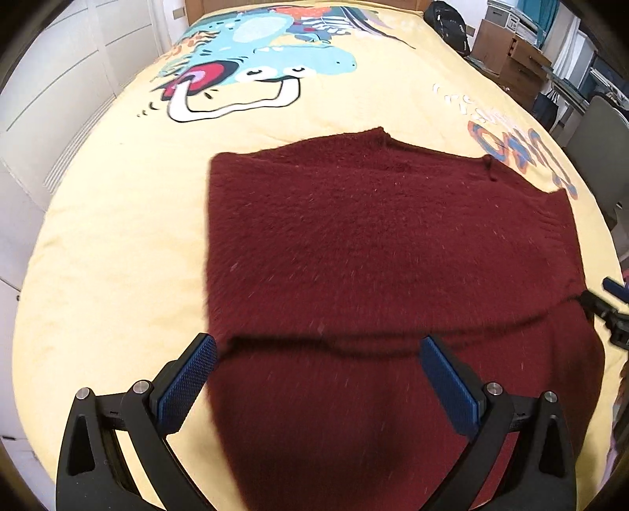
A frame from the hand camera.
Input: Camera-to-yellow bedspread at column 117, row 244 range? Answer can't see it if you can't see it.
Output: 20.4 cm.
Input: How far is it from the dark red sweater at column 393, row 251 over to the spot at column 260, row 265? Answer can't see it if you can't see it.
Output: 9.4 cm.
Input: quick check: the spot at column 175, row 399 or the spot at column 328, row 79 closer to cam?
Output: The spot at column 175, row 399.
